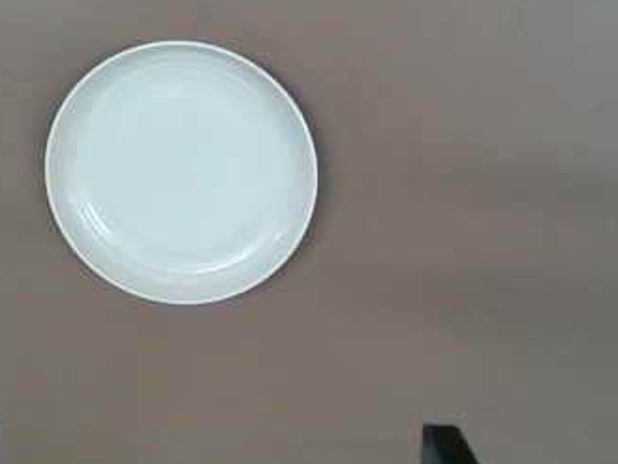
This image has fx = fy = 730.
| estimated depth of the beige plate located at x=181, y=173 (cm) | 54.2 |
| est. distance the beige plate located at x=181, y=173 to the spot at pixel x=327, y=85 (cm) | 12.8 |
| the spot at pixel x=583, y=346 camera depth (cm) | 60.0 |
